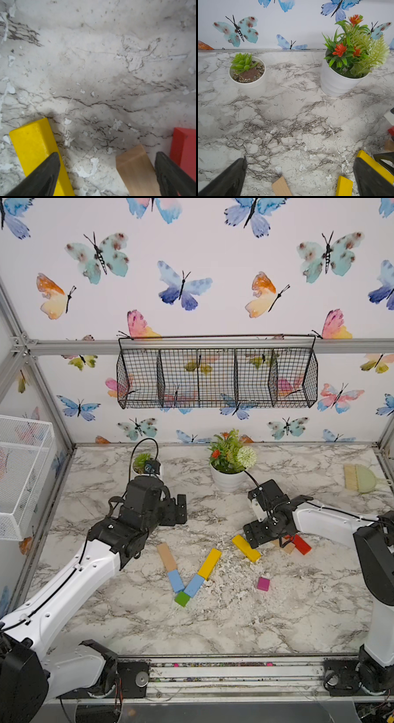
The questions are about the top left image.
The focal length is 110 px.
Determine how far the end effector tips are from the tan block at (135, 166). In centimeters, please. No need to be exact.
~3cm.
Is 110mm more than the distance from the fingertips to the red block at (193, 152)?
Yes.
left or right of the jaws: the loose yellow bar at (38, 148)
Left.
